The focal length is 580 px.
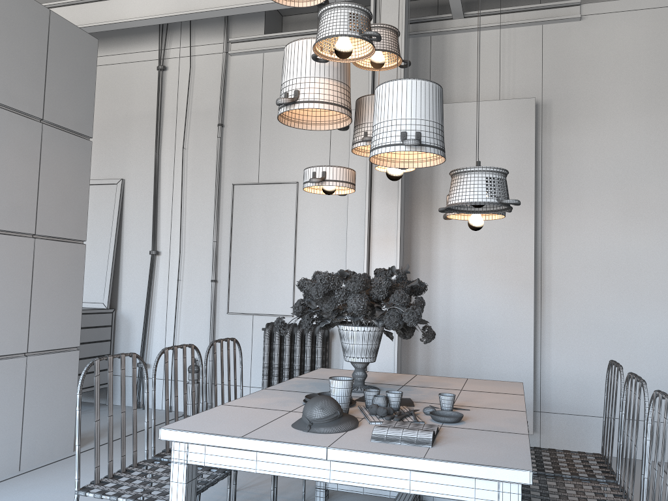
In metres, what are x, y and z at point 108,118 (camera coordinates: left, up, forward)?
(2.53, 1.48, 6.49)

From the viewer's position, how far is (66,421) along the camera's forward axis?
4.34 meters

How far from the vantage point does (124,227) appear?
6319 millimetres

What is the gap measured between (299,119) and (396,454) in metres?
2.15

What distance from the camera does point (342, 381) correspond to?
2.30 meters

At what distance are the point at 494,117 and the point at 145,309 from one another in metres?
3.96

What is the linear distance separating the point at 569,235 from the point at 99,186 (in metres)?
4.89

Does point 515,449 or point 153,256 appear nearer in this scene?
point 515,449

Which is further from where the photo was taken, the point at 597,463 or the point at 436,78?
the point at 436,78

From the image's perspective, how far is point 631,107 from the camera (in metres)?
4.91

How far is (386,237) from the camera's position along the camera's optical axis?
15.8ft

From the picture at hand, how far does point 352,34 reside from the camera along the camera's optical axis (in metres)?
2.57

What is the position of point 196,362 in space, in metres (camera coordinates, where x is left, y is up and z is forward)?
(1.40, -1.14, 5.88)

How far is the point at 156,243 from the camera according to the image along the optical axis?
20.3 ft

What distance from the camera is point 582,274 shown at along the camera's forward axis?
4917 mm

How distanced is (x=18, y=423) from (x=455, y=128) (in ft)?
13.5

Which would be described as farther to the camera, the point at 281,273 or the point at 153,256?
the point at 153,256

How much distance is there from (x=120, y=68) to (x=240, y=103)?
1.59 meters

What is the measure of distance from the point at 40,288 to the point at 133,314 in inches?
84.5

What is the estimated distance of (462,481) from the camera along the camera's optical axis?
1.75 meters

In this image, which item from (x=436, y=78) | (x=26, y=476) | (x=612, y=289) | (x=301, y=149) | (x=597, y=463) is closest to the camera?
(x=597, y=463)

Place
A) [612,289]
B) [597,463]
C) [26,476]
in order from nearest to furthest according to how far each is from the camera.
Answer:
1. [597,463]
2. [26,476]
3. [612,289]

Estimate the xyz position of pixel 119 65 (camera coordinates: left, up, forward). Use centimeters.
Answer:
(241, 208, 650)
